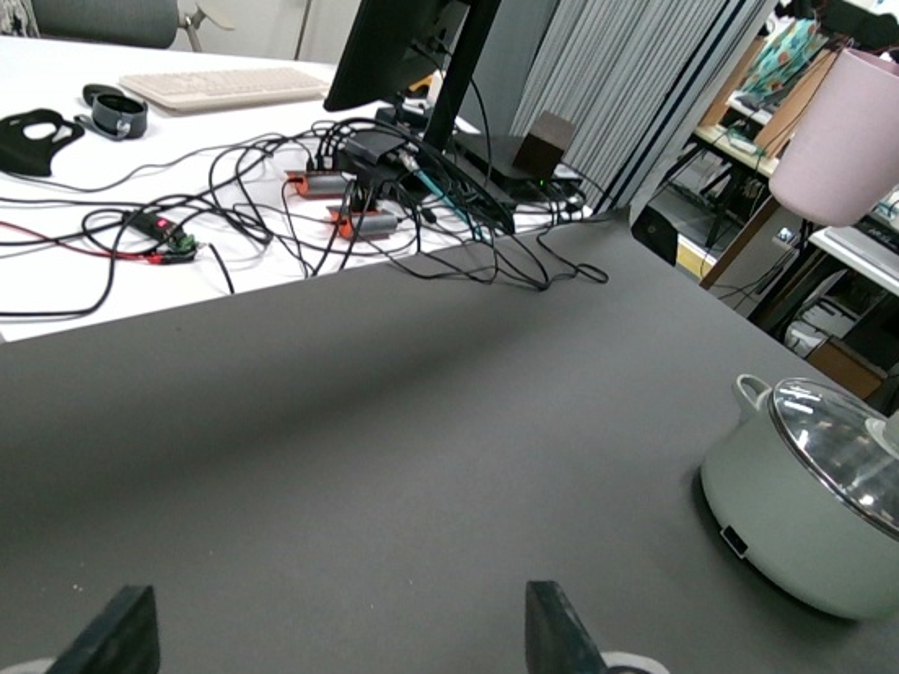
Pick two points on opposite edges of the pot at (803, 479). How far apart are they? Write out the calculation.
Actual size ≈ 23.9 cm
Edges: (799, 380), (799, 598)
Size in pixels = 598 - 380 = 218 px
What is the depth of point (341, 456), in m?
0.59
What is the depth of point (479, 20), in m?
0.94
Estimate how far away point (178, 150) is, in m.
0.93
